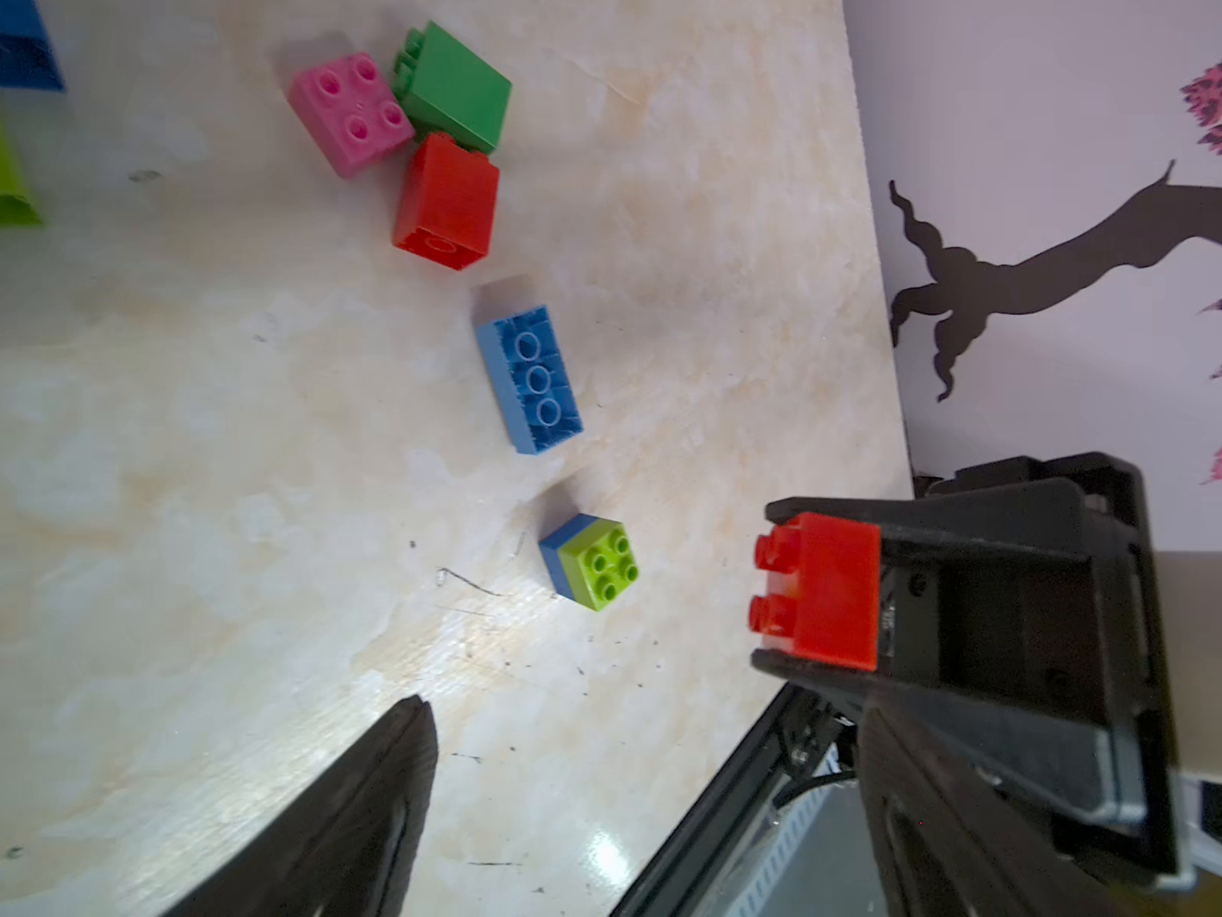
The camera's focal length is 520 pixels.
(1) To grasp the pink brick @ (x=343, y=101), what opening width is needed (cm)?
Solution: ~3.6 cm.
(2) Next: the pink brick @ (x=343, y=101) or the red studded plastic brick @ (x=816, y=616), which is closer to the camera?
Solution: The red studded plastic brick.
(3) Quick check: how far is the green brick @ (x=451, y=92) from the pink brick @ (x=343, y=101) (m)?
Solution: ~0.042 m.
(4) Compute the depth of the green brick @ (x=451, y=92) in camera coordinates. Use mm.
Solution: ~220 mm.
